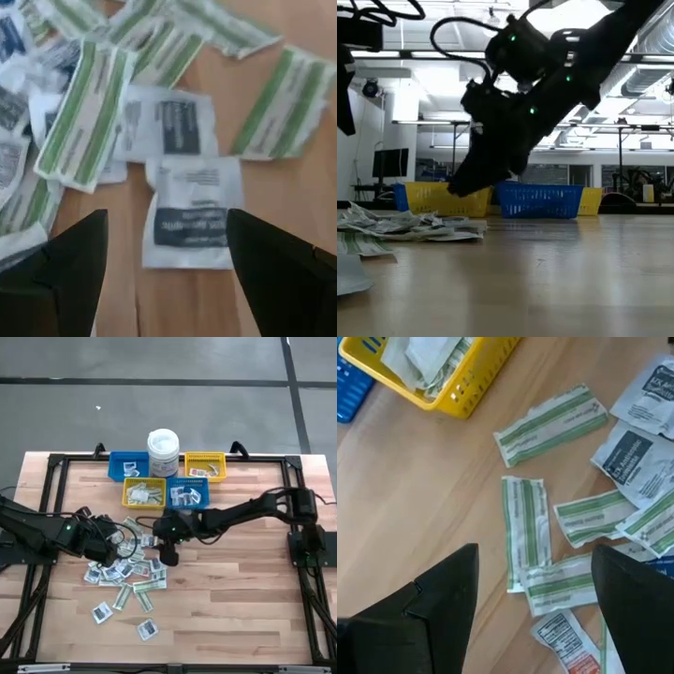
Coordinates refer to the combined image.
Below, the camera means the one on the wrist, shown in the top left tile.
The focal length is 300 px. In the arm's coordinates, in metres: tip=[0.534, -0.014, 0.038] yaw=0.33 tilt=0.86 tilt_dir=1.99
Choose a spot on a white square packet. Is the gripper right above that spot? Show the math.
White square packet: pixel (192, 222)
Spot straight below the gripper: (173, 243)
Gap right in the picture ≈ 0.010 m
Gap up in the picture ≈ 0.010 m
Picture right, in the arm's axes = (cos(yaw), sin(yaw)) = (cos(0.33), sin(0.33)) = (0.946, 0.324)
Picture up, in the arm's axes = (-sin(yaw), cos(yaw)) = (-0.324, 0.946)
Move = gap right × picture right + gap up × picture up = 0.010 × (0.946, 0.324) + 0.010 × (-0.324, 0.946) = (0.006, 0.013) m
New position = tip + move = (0.534, -0.014) + (0.006, 0.013) = (0.540, -0.001) m
Length of the move = √(0.006² + 0.013²) = 0.014 m
Lined up (within 0.02 m)? 0.014 < 0.02, so yes
